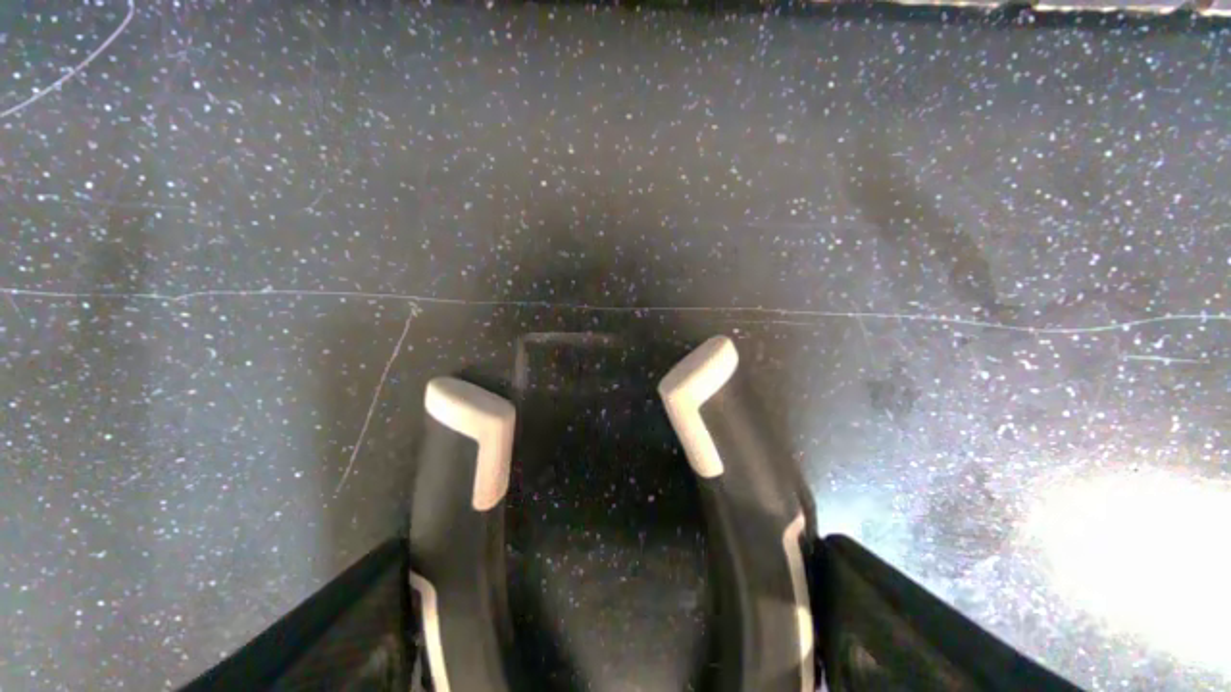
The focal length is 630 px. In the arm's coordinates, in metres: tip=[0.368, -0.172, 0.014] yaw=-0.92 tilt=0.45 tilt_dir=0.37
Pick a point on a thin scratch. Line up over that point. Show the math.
Thin scratch: at (412, 304)
Going straight down, the gripper lands at: (603, 574)
Error right in the picture ≈ -0.029 m
Error up in the picture ≈ 0.042 m
Picture right, in the arm's axes = (cos(yaw), sin(yaw)) = (cos(-0.92), sin(-0.92)) = (0.606, -0.796)
Picture up, in the arm's axes = (-sin(yaw), cos(yaw)) = (0.796, 0.606)
Move = error right × picture right + error up × picture up = -0.029 × (0.606, -0.796) + 0.042 × (0.796, 0.606) = (0.016, 0.049) m
Target = tip + move = (0.368, -0.172) + (0.016, 0.049) = (0.384, -0.123) m
Length of the move = √(0.016² + 0.049²) = 0.052 m
Lined up to begin with (within 0.02 m)? 0.052 ≥ 0.02, so no
